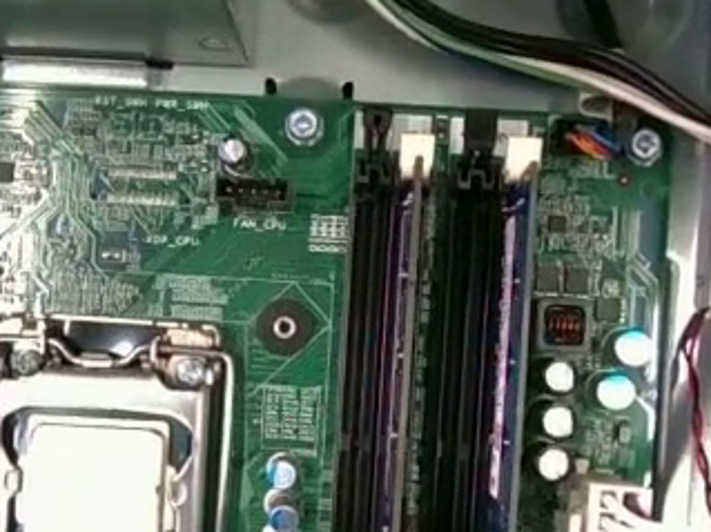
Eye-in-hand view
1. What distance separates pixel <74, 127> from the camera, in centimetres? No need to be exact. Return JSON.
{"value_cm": 20}
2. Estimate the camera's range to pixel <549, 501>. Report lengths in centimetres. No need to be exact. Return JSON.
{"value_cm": 18}
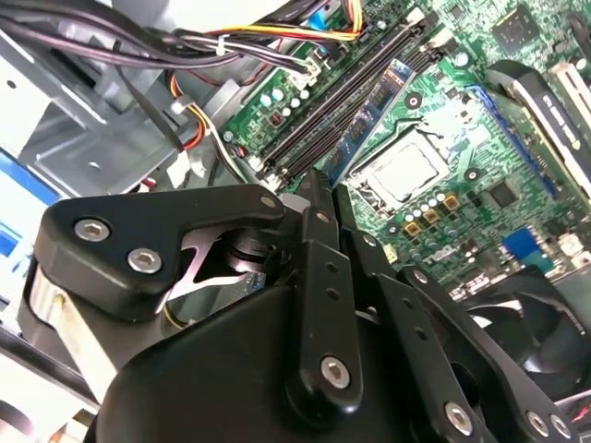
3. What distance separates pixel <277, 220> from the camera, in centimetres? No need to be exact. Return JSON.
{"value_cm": 11}
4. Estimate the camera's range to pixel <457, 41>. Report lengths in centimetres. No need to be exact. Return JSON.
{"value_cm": 24}
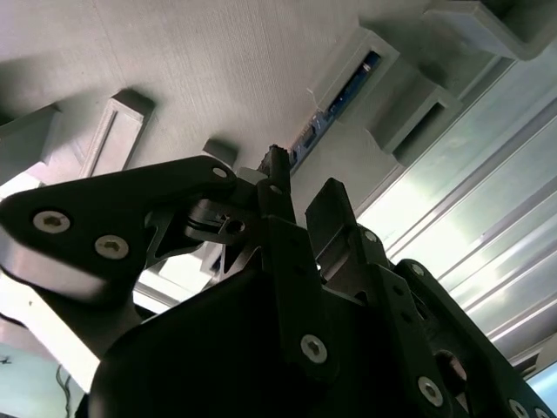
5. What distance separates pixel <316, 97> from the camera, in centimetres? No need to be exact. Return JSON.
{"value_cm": 15}
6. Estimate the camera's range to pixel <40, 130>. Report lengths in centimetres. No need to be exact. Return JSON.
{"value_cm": 17}
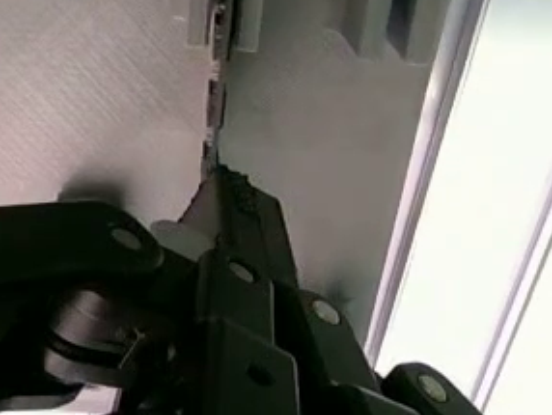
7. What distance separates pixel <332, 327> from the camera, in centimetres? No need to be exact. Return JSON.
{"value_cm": 13}
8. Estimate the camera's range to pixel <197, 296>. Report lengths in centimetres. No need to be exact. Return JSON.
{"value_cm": 11}
